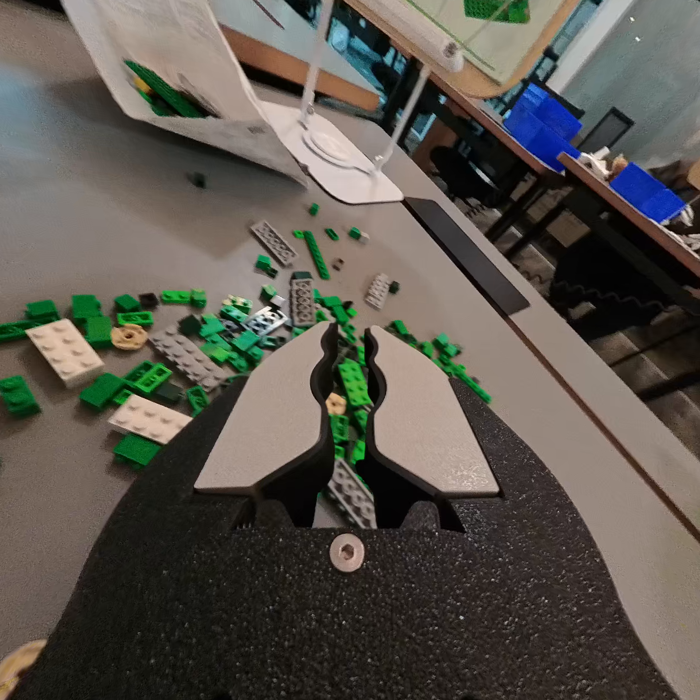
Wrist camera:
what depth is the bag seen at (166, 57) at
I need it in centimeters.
25.4 centimeters
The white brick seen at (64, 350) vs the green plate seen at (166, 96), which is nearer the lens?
the white brick
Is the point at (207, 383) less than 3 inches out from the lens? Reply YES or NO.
NO
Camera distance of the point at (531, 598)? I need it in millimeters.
45 millimeters
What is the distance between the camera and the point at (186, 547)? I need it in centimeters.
5.3 centimeters
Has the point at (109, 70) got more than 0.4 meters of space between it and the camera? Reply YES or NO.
NO
